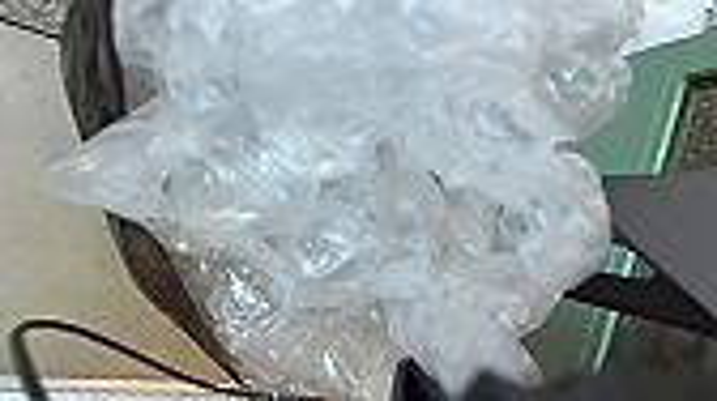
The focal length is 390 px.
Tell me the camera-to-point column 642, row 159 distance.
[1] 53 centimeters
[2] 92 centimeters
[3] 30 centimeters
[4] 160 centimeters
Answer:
[2]
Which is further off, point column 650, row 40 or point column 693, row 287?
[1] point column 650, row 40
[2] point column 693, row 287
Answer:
[1]
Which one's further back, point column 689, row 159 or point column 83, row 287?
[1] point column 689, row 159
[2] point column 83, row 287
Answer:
[1]
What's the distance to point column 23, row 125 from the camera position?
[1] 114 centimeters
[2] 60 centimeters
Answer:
[2]
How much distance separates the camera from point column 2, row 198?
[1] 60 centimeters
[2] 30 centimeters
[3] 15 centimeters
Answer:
[1]
